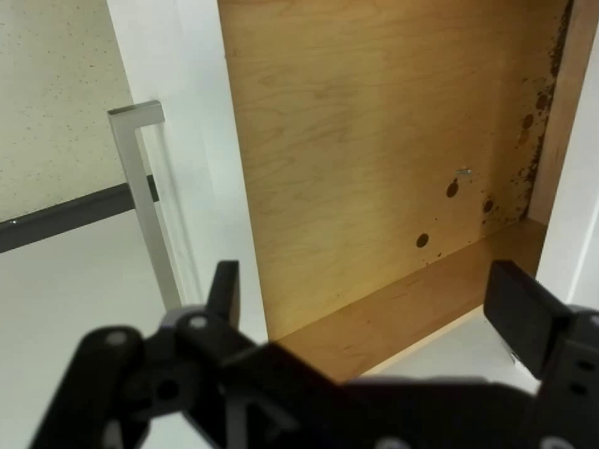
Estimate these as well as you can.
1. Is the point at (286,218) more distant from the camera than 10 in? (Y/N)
Y.
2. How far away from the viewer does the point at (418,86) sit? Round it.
Approx. 18 in.
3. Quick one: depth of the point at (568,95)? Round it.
Approx. 23 in.
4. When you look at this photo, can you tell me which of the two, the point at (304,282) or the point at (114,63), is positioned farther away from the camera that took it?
The point at (114,63).
